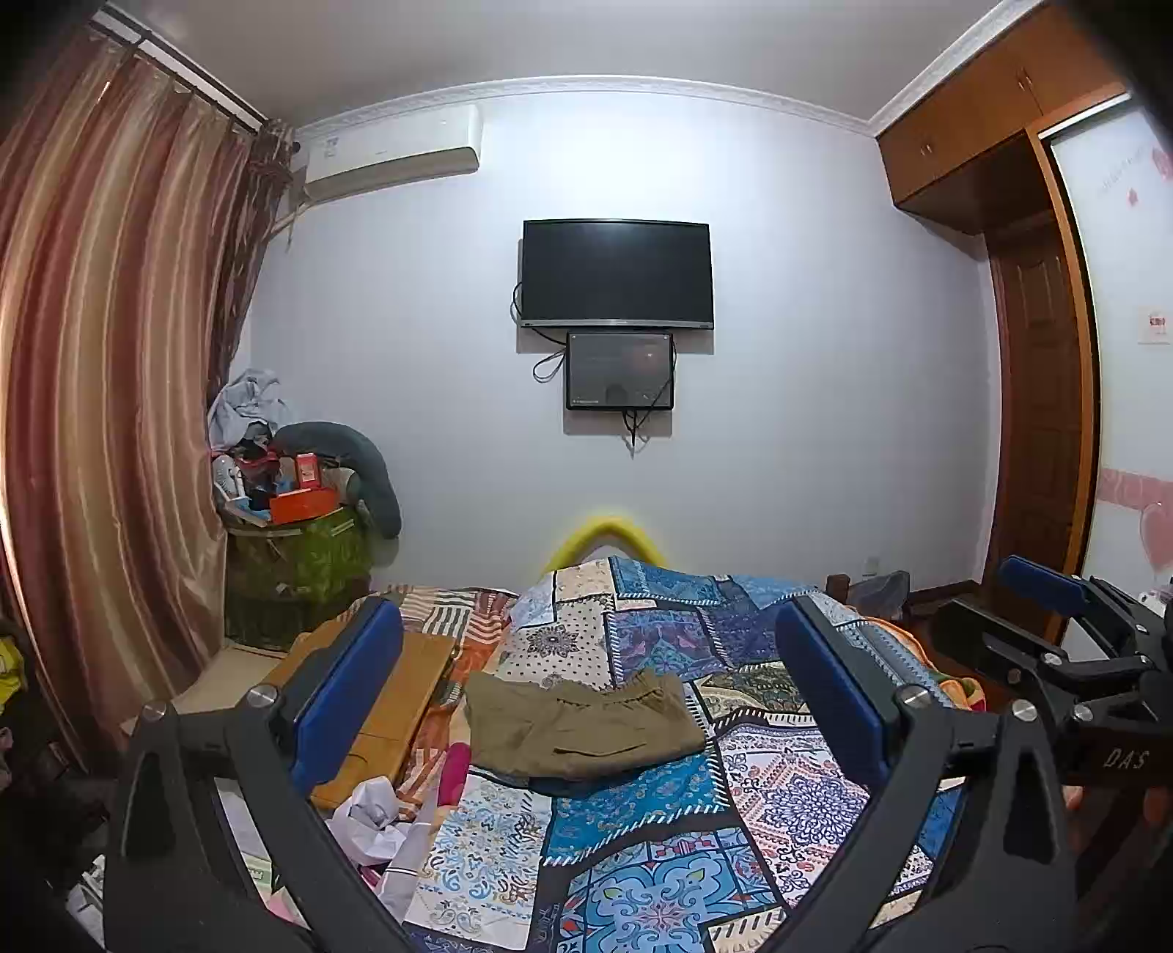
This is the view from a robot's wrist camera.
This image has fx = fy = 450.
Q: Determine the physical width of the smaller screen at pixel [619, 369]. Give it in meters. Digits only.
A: 0.389
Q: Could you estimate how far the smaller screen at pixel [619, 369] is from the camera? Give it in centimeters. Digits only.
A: 160.8
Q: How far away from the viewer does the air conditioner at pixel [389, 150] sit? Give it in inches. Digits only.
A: 55.6
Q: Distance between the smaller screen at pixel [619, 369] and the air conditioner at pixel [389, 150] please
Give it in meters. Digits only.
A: 1.392
